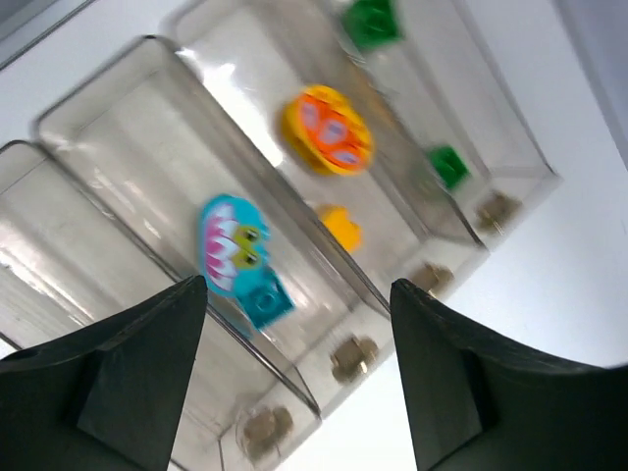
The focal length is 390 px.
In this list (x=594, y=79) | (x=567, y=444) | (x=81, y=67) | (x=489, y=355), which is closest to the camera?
(x=567, y=444)

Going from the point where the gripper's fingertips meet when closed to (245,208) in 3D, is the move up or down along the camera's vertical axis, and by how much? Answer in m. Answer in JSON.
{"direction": "up", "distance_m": 0.037}

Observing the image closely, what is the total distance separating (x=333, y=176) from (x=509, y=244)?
0.613 ft

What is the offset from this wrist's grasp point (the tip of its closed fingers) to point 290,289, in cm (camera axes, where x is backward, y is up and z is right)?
(-14.0, -1.9, -0.9)

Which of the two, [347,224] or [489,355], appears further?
[347,224]

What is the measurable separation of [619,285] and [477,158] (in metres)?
0.242

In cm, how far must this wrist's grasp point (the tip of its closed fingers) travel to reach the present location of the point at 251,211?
9.9

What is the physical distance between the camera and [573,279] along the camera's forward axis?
0.386 m

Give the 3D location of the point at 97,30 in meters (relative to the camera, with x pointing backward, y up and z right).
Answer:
(-0.226, 0.126, -0.127)

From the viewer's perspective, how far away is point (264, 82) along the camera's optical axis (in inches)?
10.25

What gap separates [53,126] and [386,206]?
0.733 ft

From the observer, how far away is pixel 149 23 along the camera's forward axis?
0.234 metres

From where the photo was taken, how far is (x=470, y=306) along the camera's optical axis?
13.72 inches

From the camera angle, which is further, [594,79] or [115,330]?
[594,79]

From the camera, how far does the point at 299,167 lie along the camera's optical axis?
10.93 inches

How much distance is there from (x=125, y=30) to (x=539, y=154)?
34.6 cm

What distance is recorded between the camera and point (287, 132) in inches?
10.29

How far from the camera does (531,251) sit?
362mm

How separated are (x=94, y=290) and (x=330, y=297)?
0.165 meters

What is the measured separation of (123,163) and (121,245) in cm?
5.3

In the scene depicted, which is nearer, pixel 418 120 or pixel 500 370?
pixel 500 370

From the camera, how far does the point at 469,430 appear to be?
0.074 metres

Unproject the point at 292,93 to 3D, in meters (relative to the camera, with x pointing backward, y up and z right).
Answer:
(-0.267, 0.103, -0.012)

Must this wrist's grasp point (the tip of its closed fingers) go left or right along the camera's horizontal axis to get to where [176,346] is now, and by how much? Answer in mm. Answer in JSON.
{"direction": "left", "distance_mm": 35}

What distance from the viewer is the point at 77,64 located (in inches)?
8.88

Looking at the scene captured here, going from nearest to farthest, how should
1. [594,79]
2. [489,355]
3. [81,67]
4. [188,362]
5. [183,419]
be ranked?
1. [489,355]
2. [188,362]
3. [81,67]
4. [183,419]
5. [594,79]

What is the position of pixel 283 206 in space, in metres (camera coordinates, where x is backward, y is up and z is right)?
(-0.277, 0.025, -0.019)
